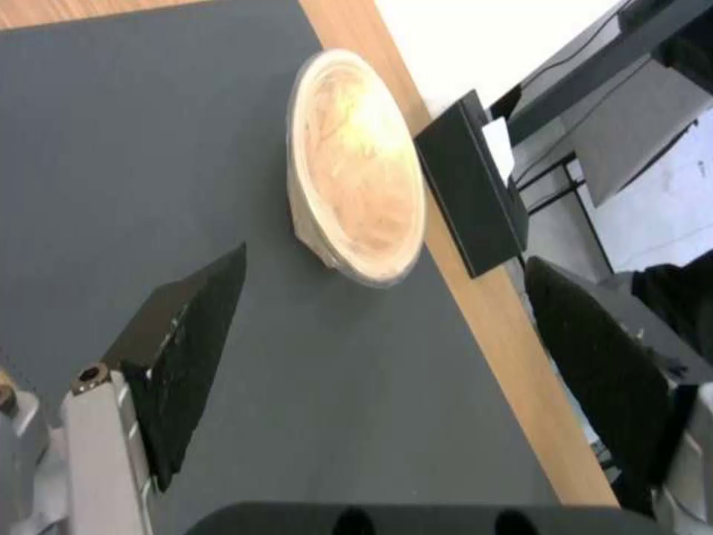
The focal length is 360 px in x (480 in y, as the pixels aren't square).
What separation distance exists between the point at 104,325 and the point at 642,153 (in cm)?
182.5

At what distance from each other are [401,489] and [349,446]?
0.227 ft

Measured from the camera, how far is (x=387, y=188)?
1.219 ft

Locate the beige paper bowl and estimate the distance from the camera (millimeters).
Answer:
(357, 166), 369 millimeters

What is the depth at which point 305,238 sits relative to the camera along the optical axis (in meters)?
0.293

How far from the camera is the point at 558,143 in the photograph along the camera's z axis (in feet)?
8.458

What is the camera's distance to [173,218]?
0.238m

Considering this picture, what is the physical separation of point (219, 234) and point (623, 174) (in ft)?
5.764

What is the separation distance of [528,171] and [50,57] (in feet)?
9.979

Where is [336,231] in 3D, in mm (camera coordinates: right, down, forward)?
(-14, -19, 251)

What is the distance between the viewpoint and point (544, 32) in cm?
59.3

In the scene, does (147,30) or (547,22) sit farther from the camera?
(547,22)

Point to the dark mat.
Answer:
(148, 148)

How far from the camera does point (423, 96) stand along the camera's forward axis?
0.695m

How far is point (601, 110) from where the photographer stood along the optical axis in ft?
5.331

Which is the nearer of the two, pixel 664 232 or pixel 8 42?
pixel 8 42

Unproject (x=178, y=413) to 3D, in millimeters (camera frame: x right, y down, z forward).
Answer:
(-43, 27, 87)

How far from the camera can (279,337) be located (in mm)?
275

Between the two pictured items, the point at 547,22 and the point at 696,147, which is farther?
the point at 696,147
